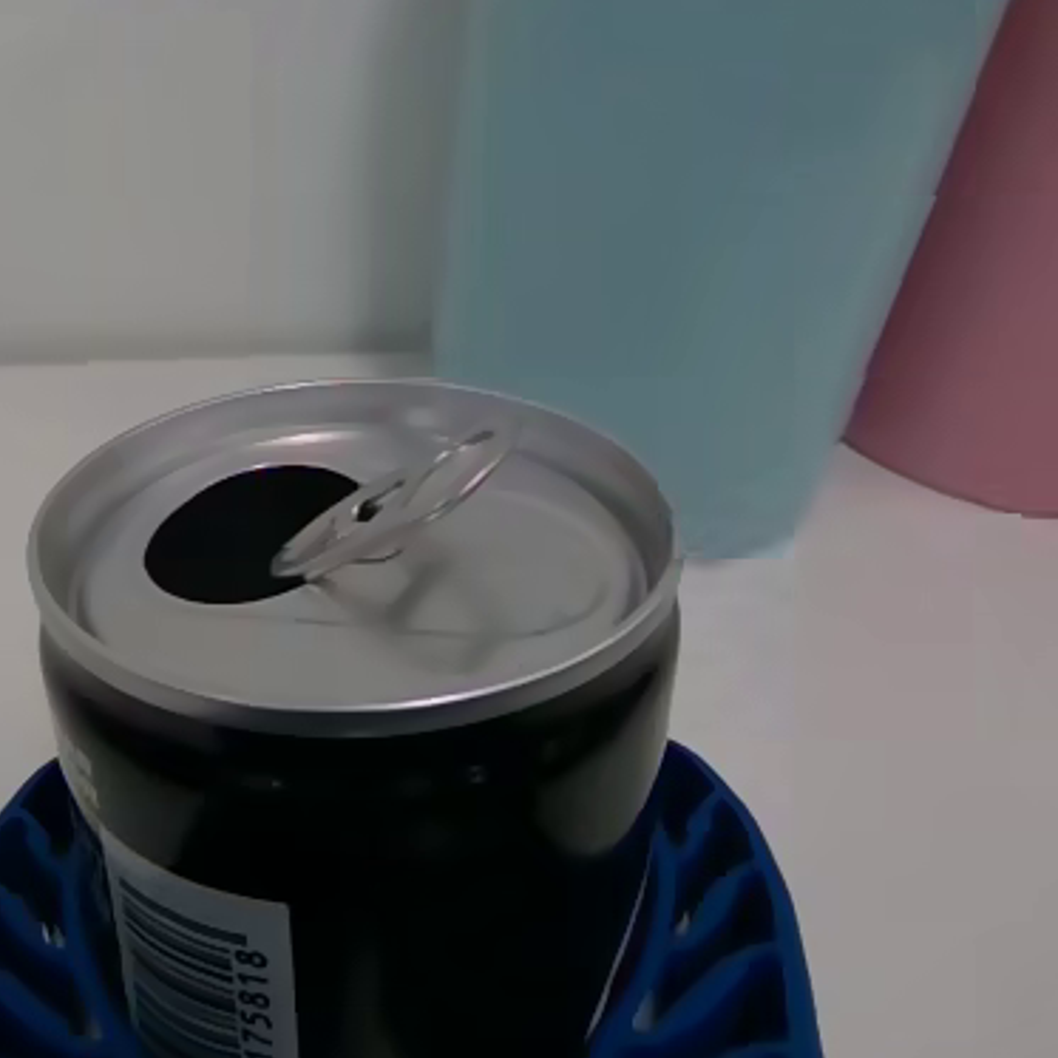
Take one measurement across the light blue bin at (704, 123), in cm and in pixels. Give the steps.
Real size ≈ 13.8 cm
Edge pixels: (462, 145), (929, 202)
Size in the image = √((929 - 462)² + (202 - 145)²) = 470 px
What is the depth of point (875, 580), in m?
0.371
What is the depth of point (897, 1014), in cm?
23.5
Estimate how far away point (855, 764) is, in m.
0.298
